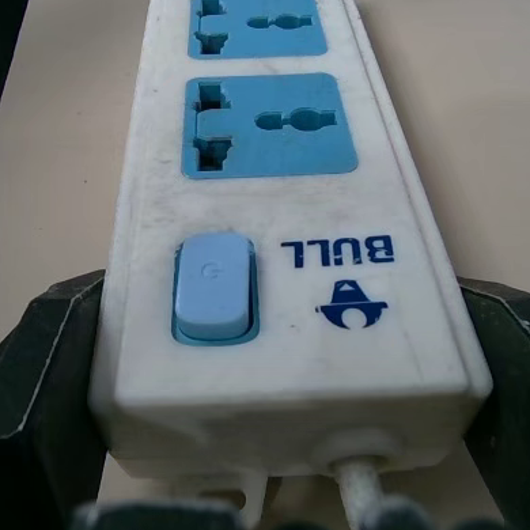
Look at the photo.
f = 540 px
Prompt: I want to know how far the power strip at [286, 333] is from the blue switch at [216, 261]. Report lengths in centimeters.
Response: around 1.5 cm

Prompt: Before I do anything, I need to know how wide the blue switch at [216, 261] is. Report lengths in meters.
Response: around 0.011 m

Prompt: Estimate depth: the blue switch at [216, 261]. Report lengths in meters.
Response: around 0.080 m

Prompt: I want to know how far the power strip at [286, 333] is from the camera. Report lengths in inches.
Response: around 3.0 in

